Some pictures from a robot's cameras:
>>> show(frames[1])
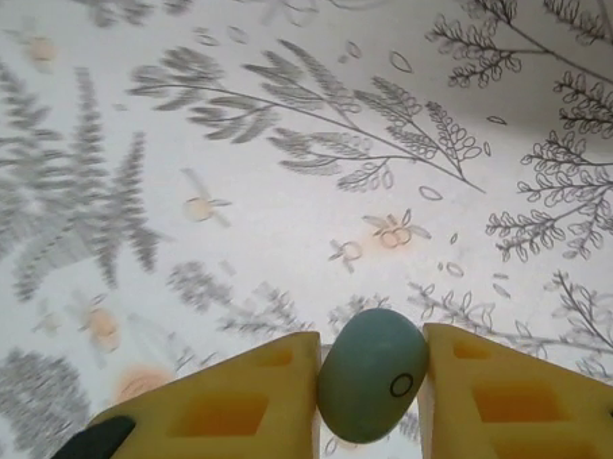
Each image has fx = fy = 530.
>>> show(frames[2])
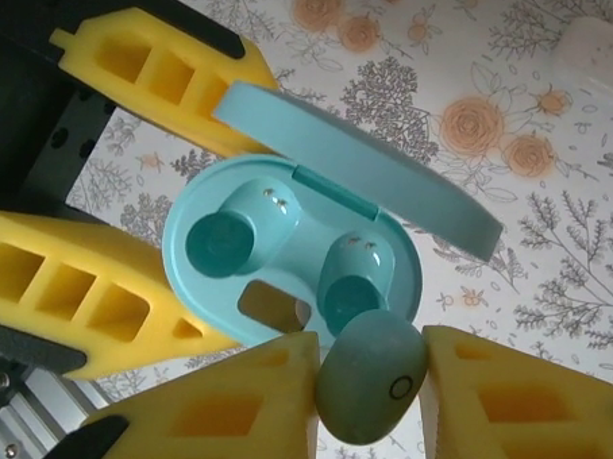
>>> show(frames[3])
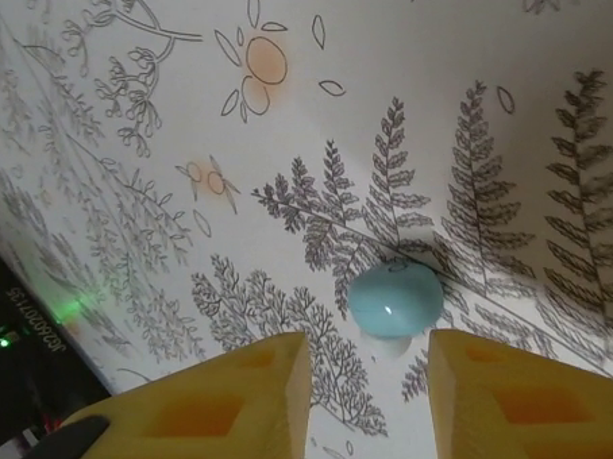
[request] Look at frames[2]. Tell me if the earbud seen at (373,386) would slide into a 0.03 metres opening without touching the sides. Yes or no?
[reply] yes
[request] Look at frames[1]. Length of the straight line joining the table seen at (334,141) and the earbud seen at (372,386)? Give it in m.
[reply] 0.082
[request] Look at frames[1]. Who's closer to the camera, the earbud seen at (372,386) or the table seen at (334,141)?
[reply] earbud
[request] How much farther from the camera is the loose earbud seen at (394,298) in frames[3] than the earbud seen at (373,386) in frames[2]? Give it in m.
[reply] 0.028
